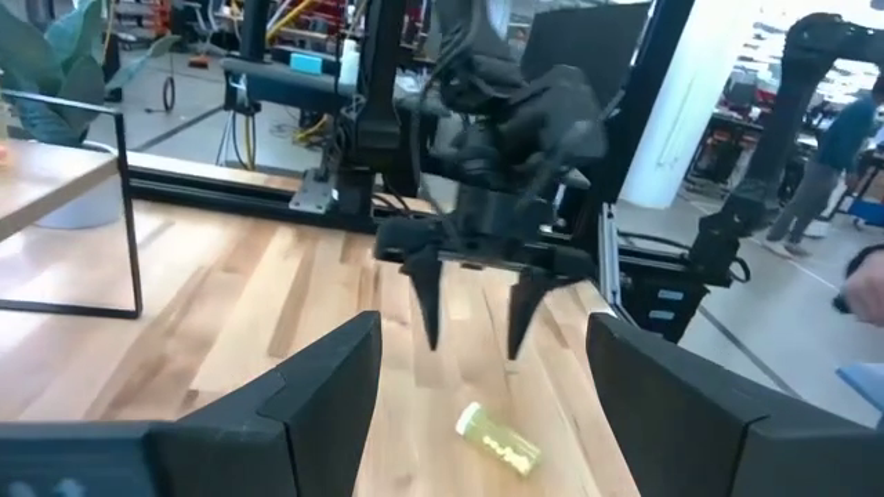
Going sideways, which direction moves the gripper away from the bottle at [502, 442]: right or left?
A. right
B. left
Answer: B. left
In the direction the gripper is pointing, would moving 10 centimeters take the fingertips beyond the white cap at [474, 406]?
A. No
B. Yes
Answer: A. No
